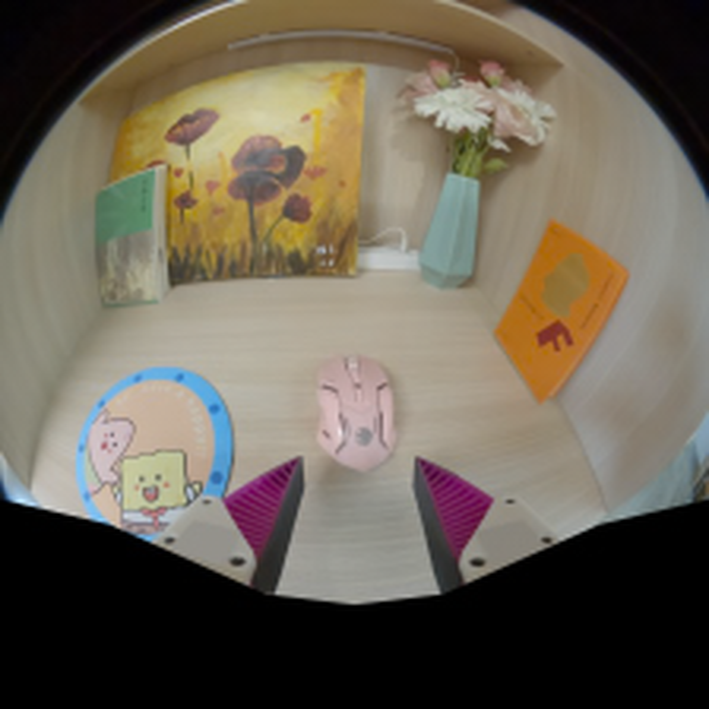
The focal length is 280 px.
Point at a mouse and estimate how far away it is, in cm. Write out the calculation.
Location: (356, 397)
Edge pixels: (321, 413), (390, 413)
Apparent size = 390 − 321 = 69 px
Actual size ≈ 5.6 cm
Depth = focal length × actual size ÷ apparent size = 280 × 5.6 ÷ 69 = 22.7 cm
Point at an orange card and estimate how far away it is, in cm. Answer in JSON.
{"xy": [571, 286], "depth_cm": 22.6}
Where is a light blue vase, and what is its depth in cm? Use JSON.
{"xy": [447, 261], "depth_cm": 40.3}
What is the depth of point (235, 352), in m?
0.305
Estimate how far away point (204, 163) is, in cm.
31.1
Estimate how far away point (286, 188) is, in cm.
35.8
